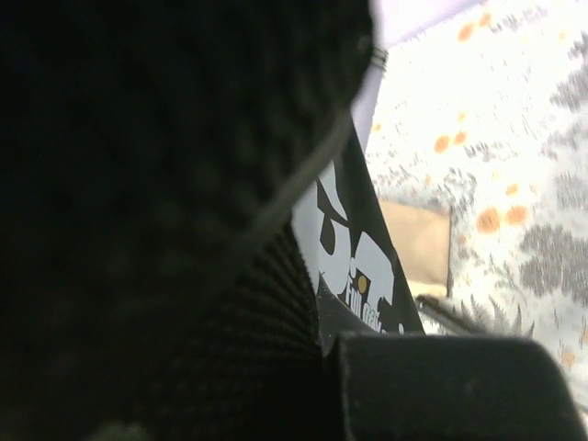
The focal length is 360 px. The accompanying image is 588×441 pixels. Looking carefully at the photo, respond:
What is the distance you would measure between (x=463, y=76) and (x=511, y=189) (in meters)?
0.241

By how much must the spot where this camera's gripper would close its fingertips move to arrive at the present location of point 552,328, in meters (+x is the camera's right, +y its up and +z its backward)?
(0.301, -0.103, -0.268)

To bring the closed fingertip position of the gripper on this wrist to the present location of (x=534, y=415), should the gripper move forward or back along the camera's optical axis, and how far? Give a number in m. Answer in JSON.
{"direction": "back", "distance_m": 0.120}

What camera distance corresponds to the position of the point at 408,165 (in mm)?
709

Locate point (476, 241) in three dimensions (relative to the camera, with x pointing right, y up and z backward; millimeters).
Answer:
(267, -25, -535)

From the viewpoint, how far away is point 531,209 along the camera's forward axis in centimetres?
46.7

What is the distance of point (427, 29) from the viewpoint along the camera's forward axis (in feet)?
2.401

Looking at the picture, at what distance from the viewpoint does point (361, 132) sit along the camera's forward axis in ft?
2.965

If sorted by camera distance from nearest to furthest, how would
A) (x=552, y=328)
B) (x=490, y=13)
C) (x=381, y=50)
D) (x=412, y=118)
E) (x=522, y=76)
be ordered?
1. (x=552, y=328)
2. (x=522, y=76)
3. (x=490, y=13)
4. (x=412, y=118)
5. (x=381, y=50)

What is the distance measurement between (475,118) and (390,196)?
22.4 cm

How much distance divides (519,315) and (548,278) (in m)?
0.059

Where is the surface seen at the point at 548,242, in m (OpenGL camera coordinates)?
(0.310, -0.022, -0.441)

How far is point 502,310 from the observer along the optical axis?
478 millimetres

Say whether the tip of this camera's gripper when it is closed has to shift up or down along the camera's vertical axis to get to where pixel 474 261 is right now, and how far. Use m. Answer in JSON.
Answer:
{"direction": "down", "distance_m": 0.036}

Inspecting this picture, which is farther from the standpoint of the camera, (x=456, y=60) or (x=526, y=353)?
(x=456, y=60)

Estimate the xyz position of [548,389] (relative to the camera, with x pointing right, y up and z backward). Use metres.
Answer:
(0.021, -0.014, -0.030)

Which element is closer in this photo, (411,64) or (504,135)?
(504,135)

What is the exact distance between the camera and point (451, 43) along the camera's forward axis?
662mm

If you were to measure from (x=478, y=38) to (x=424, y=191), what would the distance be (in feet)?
0.894

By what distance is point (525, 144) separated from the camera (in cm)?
49.2

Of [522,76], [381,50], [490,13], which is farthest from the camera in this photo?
[381,50]

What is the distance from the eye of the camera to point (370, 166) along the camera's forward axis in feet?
2.735

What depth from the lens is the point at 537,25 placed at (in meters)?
0.507

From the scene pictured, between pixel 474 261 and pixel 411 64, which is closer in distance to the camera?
pixel 474 261

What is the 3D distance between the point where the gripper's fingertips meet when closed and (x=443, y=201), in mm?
527

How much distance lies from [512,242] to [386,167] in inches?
13.45

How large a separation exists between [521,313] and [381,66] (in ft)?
2.173
